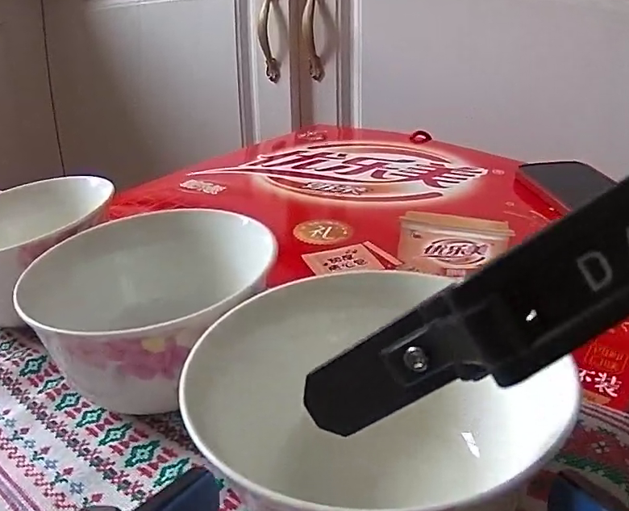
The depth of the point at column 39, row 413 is 23.3 cm.
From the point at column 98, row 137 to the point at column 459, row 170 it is 81.4 cm.
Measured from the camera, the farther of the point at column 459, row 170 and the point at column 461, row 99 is the point at column 461, row 99.
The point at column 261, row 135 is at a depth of 85.1 cm.
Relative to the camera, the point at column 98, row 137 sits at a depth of 110.3 cm.
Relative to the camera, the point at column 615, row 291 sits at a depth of 8.5 cm.
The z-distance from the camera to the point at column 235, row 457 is 15.6 cm.
